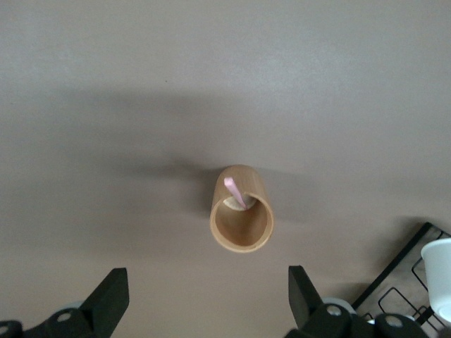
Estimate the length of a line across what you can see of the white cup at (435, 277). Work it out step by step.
Physical size ≈ 9.5 cm
Edge pixels: (435, 240), (435, 313)
Size in pixels = 313 - 240 = 73 px
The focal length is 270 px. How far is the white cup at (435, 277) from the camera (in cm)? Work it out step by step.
Distance from the camera = focal length × physical size / size in pixels = 270 × 9.5 / 73 = 35.1 cm
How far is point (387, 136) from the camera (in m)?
0.420
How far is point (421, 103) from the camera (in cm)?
40.4
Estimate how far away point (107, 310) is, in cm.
12.3
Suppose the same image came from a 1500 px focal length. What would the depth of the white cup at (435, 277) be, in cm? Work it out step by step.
Distance from the camera = focal length × physical size / size in pixels = 1500 × 9.5 / 73 = 195.2 cm
